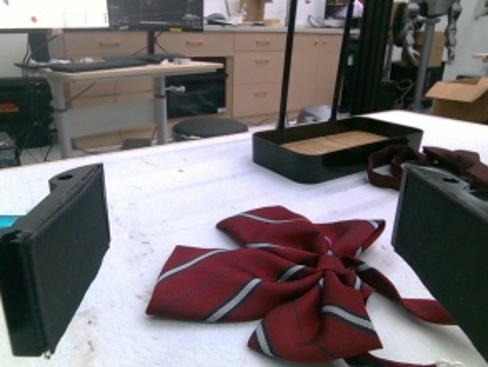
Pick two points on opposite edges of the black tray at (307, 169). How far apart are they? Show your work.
True size ≈ 19.6 cm
Edges: (255, 162), (420, 137)
Size in the image = √((420 − 255)² + (162 − 137)²) = 167 px
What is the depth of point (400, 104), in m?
3.431
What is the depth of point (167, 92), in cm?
272.0
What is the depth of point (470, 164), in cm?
35.2
